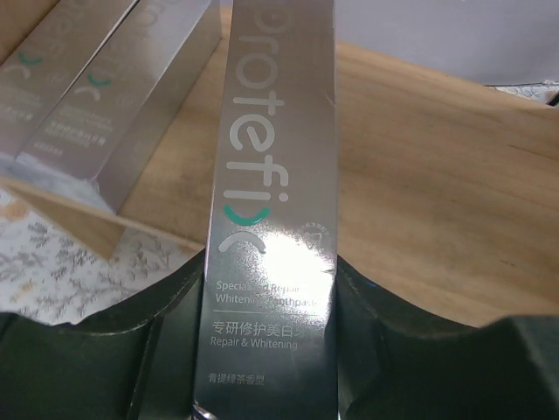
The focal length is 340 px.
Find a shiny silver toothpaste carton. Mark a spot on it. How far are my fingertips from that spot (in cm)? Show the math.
Where the fingertips would meet: at (269, 254), depth ~ 14.9 cm
Shiny silver toothpaste carton: at (266, 362), depth ~ 10.1 cm
Ahead = object depth - fingertip depth = 10.1 - 14.9 = -4.8 cm
Right of the fingertips ~ 0.0 cm
Down from the fingertips ~ 2.6 cm
Distance = sqrt(ahead**2 + right**2 + down**2) = sqrt((-4.8)**2 + 0.0**2 + 2.6**2) = 5.5 cm
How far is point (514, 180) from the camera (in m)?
0.24
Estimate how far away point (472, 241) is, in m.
0.22
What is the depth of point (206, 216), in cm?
20.9
